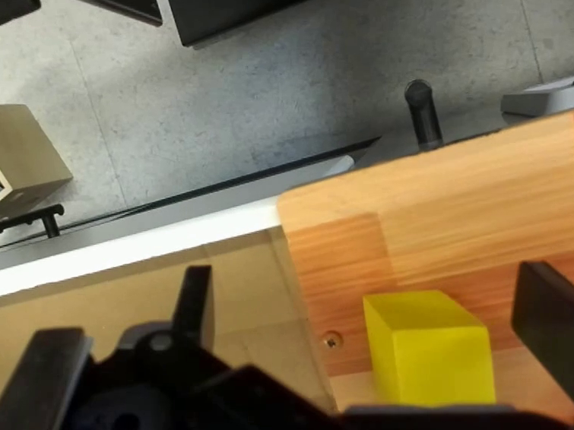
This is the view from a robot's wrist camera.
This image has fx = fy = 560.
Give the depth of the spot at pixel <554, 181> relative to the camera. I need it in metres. 0.192 metres
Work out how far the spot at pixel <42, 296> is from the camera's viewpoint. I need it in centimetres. 36.5 centimetres
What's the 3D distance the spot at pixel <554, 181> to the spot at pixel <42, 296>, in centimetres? 31.3 centimetres
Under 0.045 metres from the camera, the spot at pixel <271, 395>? no
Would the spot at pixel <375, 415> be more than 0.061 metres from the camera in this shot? yes
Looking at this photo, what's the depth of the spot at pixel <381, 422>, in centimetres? 9.2 centimetres
